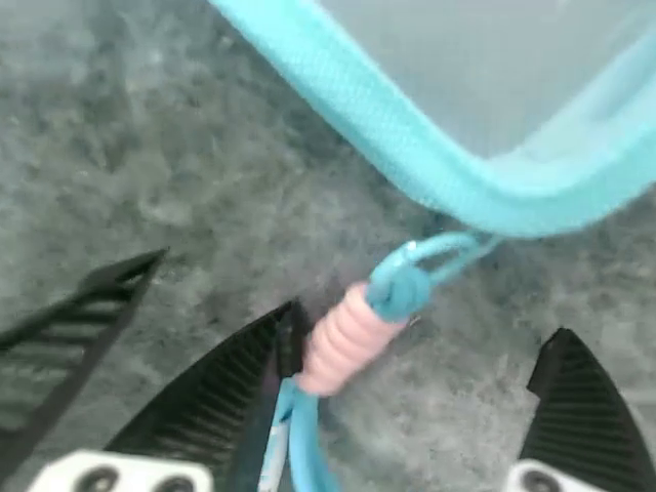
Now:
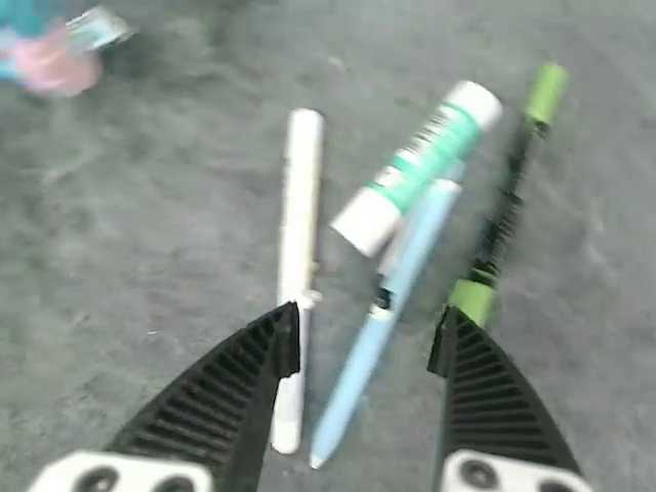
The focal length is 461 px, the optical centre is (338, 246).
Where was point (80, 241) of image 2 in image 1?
[396, 436]
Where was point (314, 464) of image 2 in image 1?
out of view
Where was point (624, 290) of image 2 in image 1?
out of view
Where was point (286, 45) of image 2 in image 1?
out of view
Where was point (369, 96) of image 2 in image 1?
out of view
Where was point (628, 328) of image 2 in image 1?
out of view
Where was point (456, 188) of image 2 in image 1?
out of view
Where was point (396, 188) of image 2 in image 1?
out of view
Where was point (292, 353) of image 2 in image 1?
on the gripper
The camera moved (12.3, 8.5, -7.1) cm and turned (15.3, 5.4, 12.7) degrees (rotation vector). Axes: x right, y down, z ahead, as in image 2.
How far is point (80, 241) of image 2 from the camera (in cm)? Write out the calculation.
Match in image 1: (396, 436)
Lens distortion: small
Corrected for the turn = (396, 436) rotated by (-15.3, -5.4, -12.7) degrees = (419, 581)
Shift in y = 581 - 241 = 340 px
Pixels from centre = 581 - 246 = 335 px
Depth = (focal length * move down - pixels from centre * move ahead) / shift = (461 * 8.5 - 335 * (-7.1)) / 340 = (3918.5 - (-2378.5)) / 340 = 6297 / 340 = 18.5 cm
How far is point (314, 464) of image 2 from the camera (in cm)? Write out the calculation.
Match in image 1: out of view, so can't triangulate
Estimated depth ≈ 20.2 cm
